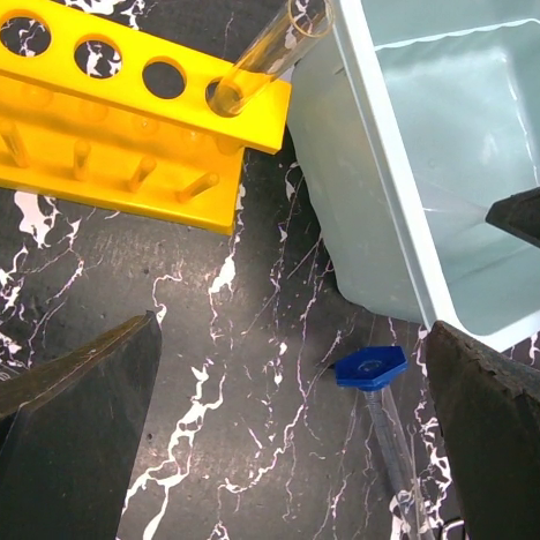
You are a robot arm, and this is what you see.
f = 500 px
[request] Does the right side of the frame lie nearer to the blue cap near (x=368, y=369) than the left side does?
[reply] yes
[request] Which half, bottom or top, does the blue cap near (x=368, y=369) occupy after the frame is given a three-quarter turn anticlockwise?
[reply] bottom
